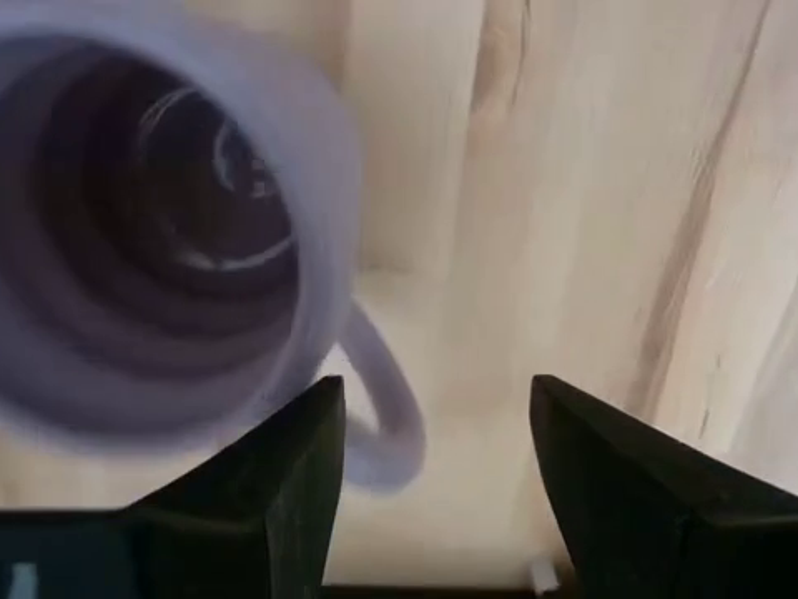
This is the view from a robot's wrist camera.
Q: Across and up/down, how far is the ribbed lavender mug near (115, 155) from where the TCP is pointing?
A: left 96 mm, up 40 mm
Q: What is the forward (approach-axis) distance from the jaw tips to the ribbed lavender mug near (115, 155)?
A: 73 mm
